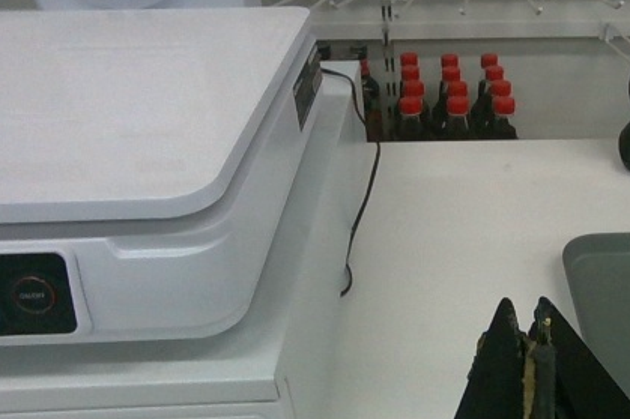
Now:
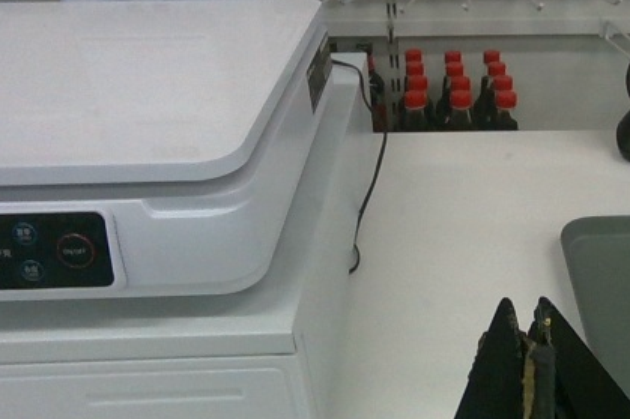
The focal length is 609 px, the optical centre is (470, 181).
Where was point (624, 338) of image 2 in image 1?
out of view
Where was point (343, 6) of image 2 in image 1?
[336, 10]
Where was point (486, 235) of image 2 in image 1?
[484, 252]
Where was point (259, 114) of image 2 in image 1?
[238, 140]
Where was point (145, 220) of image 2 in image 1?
[110, 260]
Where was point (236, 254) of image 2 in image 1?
[213, 295]
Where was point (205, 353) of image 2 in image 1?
[180, 401]
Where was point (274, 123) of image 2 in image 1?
[256, 148]
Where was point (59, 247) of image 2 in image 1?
[15, 291]
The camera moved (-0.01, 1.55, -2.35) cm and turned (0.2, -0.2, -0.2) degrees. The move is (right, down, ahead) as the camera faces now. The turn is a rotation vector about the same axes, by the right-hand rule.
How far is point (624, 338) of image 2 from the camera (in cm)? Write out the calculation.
In image 1: out of view, so can't triangulate
Depth: about 43.2 cm
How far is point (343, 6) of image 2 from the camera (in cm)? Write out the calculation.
In image 1: (336, 10)
Lens distortion: small
Without the rotation = (336, 10) rotated by (-0.2, 0.2, 0.2) degrees = (339, 12)
Disparity in y = 12 - 6 = 6 px, too small to triangulate
Depth: about 106.1 cm
